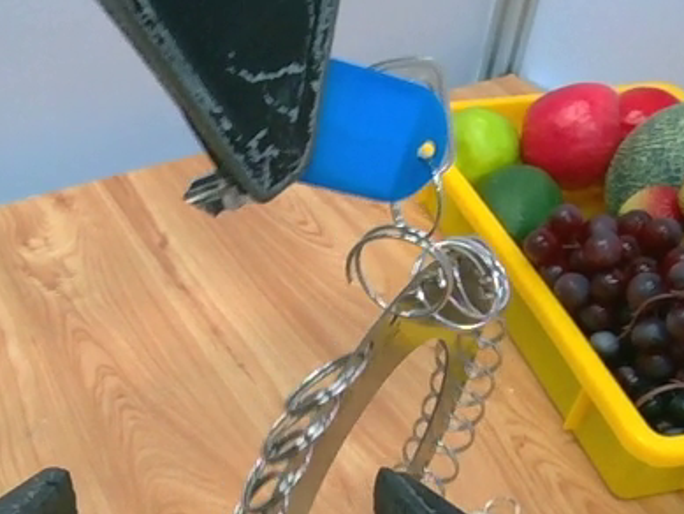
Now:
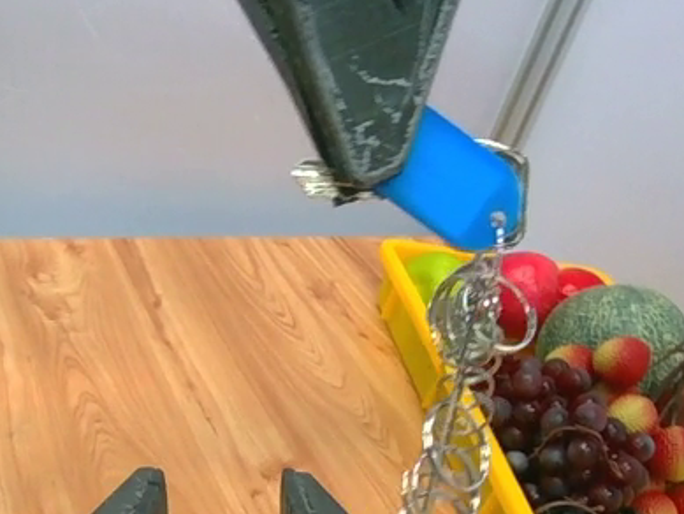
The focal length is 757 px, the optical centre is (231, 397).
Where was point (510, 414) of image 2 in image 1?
[588, 290]
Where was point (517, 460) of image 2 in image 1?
[604, 342]
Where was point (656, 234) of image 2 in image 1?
out of view
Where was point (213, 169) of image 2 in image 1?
hidden
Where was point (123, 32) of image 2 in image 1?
out of view
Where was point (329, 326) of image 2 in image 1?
[360, 224]
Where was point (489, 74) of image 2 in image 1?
out of view
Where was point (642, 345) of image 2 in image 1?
out of view
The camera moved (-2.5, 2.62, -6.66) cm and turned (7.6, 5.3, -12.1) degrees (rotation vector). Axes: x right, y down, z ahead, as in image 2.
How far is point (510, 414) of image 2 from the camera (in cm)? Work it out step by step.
Same point in image 1: (588, 290)
Lens distortion: small
With the camera's turn undone = (588, 290) rotated by (-7.6, -5.3, 12.1) degrees = (508, 459)
Parallax in y = 459 − 414 = 45 px
Pixels from centre = 459 − 397 = 62 px
Depth = (focal length × move down − pixels from centre × move ahead) ÷ parallax = (757 × 2.62 − 62 × (-6.66)) ÷ 45 = (1983.34 − (-412.92)) ÷ 45 = 2396.26 ÷ 45 = 53.3 cm
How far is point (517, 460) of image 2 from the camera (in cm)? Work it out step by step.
Same point in image 1: (604, 342)
Lens distortion: small
With the camera's turn undone = (604, 342) rotated by (-7.6, -5.3, 12.1) degrees = (515, 512)
Parallax in y = 512 − 460 = 52 px
Pixels from centre = 512 − 397 = 115 px
Depth = (focal length × move down − pixels from centre × move ahead) ÷ parallax = (757 × 2.62 − 115 × (-6.66)) ÷ 52 = (1983.34 − (-765.9)) ÷ 52 = 2749.24 ÷ 52 = 52.9 cm
